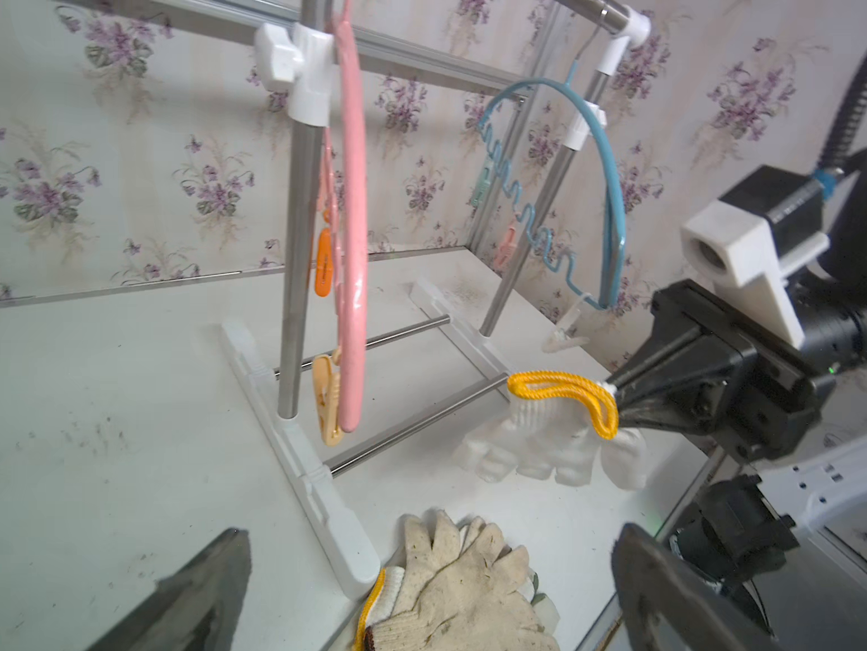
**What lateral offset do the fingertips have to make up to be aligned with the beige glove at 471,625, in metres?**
right by 0.038

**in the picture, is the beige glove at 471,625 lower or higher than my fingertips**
lower

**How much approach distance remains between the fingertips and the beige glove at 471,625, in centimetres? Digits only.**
14.6

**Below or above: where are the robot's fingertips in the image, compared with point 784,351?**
below

